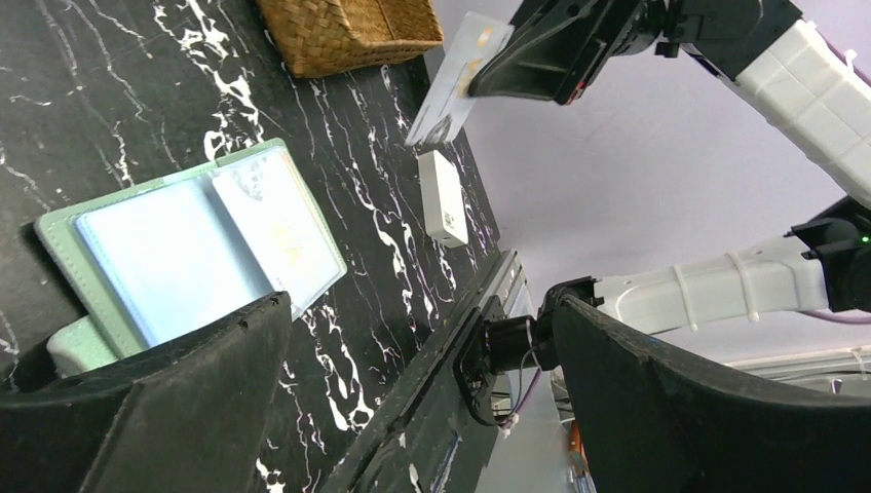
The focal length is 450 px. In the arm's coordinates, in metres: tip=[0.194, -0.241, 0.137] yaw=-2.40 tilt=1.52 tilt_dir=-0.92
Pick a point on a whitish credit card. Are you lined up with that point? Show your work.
Whitish credit card: pixel (479, 43)
Spot straight below the gripper: (172, 364)
Error right in the image ≈ 0.031 m
Error up in the image ≈ 0.183 m
Image right, in the arm's axes = (cos(yaw), sin(yaw)) = (cos(-2.40), sin(-2.40)) = (-0.737, -0.675)
Image up, in the arm's axes = (-sin(yaw), cos(yaw)) = (0.675, -0.737)
Move = error right × image right + error up × image up = 0.031 × (-0.737, -0.675) + 0.183 × (0.675, -0.737) = (0.101, -0.156) m
Target = tip + move = (0.194, -0.241) + (0.101, -0.156) = (0.295, -0.397) m
Length of the move = √(0.101² + (-0.156)²) = 0.186 m
Lined up (within 0.02 m)? 0.186 ≥ 0.02, so no
